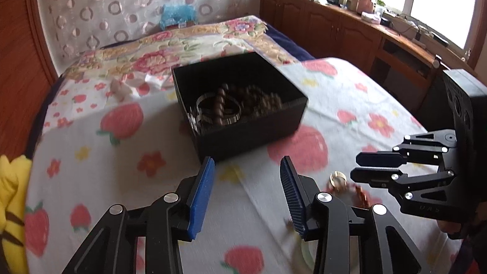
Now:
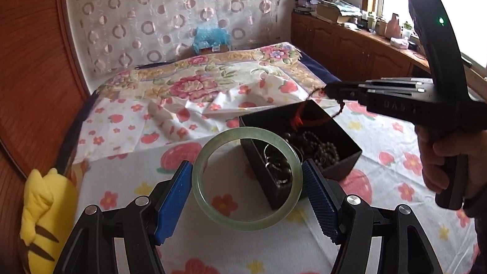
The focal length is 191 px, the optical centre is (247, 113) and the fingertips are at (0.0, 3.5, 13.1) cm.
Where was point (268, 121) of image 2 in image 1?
[207, 73]
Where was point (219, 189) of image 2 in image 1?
[149, 147]
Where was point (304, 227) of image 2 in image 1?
[240, 189]
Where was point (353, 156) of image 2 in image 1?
[298, 104]
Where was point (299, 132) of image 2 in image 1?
[242, 86]
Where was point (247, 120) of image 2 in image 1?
[180, 71]
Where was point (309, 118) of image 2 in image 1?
[253, 70]
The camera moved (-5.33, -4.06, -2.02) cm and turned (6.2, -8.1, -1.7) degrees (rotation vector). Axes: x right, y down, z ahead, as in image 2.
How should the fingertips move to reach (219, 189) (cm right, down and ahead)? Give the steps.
In image 1: (149, 147)
Lens distortion: too large to triangulate
Estimated depth ~ 24.0 cm
Right of the camera ~ -3.8 cm
Down from the camera ~ 10.1 cm
From the fingertips = (right, down, depth) - fingertips = (-3.8, 10.1, 24.0) - (0.0, 3.5, 13.1) = (-3.8, 6.6, 10.9) cm
Between the fingers? no
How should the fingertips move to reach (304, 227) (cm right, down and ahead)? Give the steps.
In image 1: (240, 189)
Lens distortion: too large to triangulate
Estimated depth ~ 19.2 cm
Right of the camera ~ 6.8 cm
Down from the camera ~ 13.6 cm
From the fingertips = (right, down, depth) - fingertips = (6.8, 13.6, 19.2) - (0.0, 3.5, 13.1) = (6.8, 10.1, 6.1) cm
Between the fingers? no
